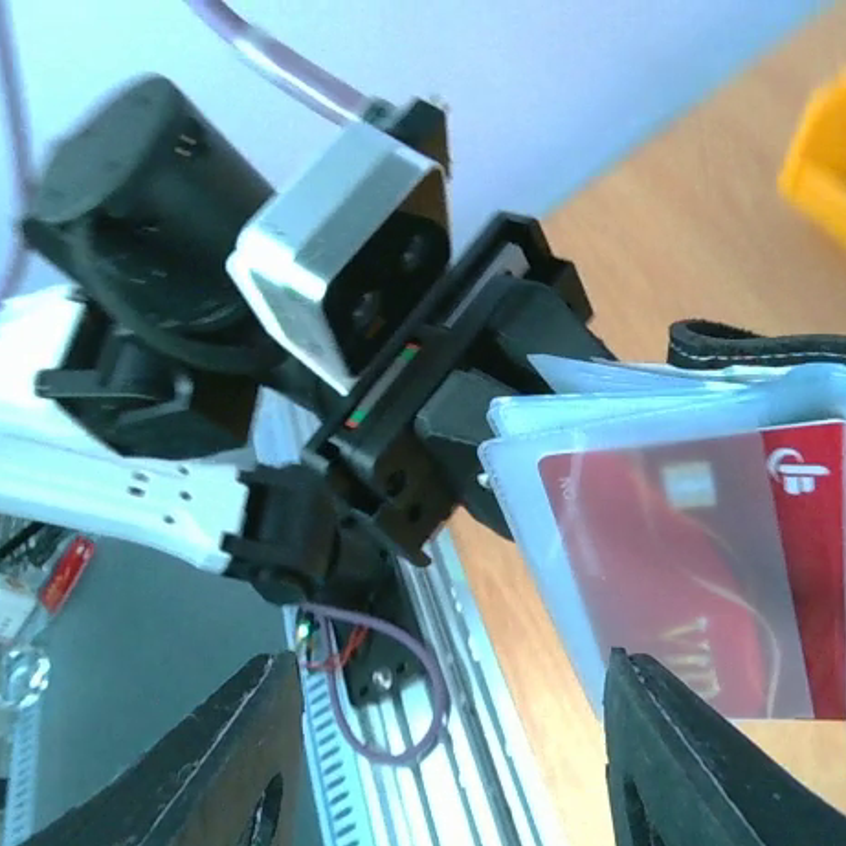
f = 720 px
- The red credit card at pixel (679, 564): still ahead of the fingertips after they advance 2 cm in the direction they face?
- yes
- To get my fingers lined up with the red credit card at pixel (679, 564), which way and how far do I move sideways?
- 4.6 cm right
